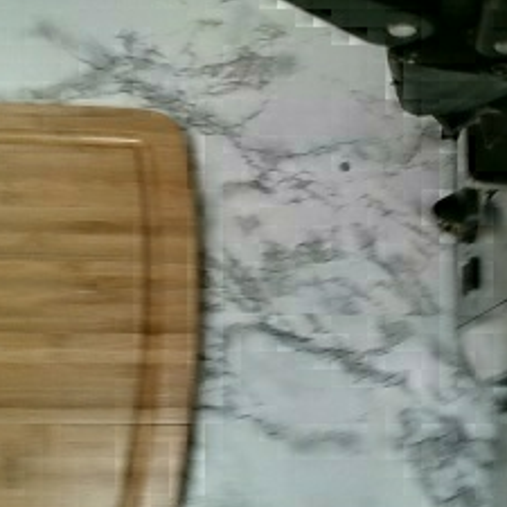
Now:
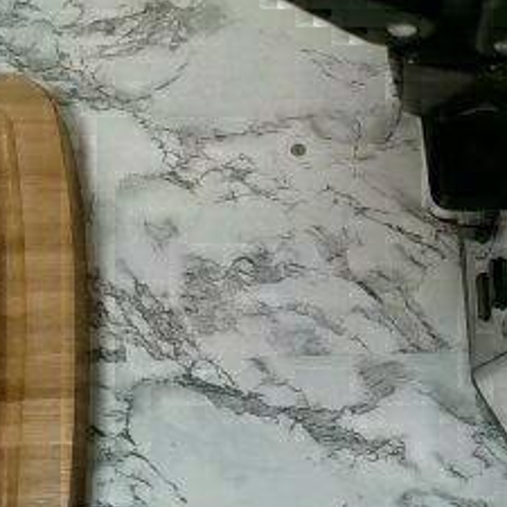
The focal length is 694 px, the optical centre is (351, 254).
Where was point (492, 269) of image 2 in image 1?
[471, 263]
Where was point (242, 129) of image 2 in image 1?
[305, 150]
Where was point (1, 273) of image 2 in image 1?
[146, 250]
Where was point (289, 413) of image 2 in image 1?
[331, 352]
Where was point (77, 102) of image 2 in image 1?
[191, 128]
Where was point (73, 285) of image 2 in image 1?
[194, 259]
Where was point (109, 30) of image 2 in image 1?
[213, 73]
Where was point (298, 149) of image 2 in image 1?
[344, 166]
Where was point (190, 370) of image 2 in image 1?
[265, 320]
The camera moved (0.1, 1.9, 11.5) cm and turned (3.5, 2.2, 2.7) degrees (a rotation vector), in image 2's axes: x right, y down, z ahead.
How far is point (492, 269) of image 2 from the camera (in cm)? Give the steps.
Same point in image 1: (471, 263)
Lens distortion: small
With the camera's turn undone = (471, 263) rotated by (-3.5, -2.2, -2.7) degrees = (445, 300)
Disparity in x = 445 - 492 = -47 px
Pixels from centre = 445 - 351 = 94 px
Depth = (focal length × move right - pixels from centre × move ahead) / disparity = (694 × 0.1 - 94 × 11.5) / (-47) = (69.4 - 1081) / (-47) = -1011.6 / (-47) = 21.5 cm
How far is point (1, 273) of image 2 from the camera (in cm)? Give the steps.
Same point in image 1: (146, 250)
Lens distortion: small
With the camera's turn undone = (146, 250) rotated by (-3.5, -2.2, -2.7) degrees = (117, 303)
Disparity in x = 117 - 1 = 116 px
Pixels from centre = 117 - 351 = -234 px
Depth = (focal length × move right - pixels from centre × move ahead) / disparity = (694 × 0.1 - (-234) × 11.5) / 116 = (69.4 - (-2691)) / 116 = 2760.4 / 116 = 23.8 cm
